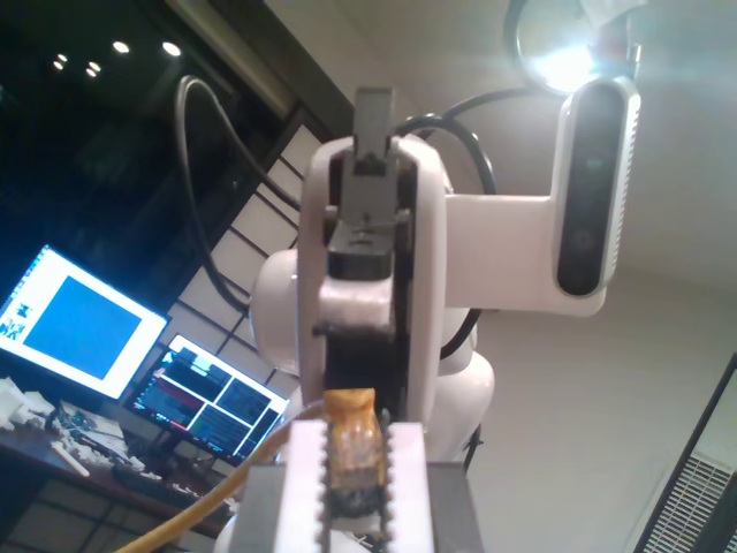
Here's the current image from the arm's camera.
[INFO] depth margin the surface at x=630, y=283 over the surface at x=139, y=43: 0.46 m
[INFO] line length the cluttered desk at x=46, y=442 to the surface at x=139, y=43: 1.46 m
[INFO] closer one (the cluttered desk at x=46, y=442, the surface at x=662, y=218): the cluttered desk at x=46, y=442
